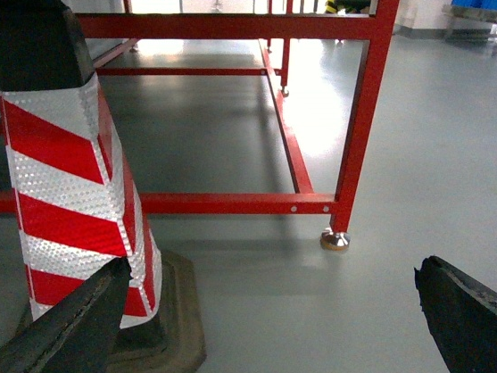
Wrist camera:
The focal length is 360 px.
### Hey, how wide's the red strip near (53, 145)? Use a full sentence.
The breadth of the red strip near (53, 145) is about 5.2 cm.

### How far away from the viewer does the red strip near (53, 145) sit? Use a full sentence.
The distance from the camera to the red strip near (53, 145) is 47.4 cm.

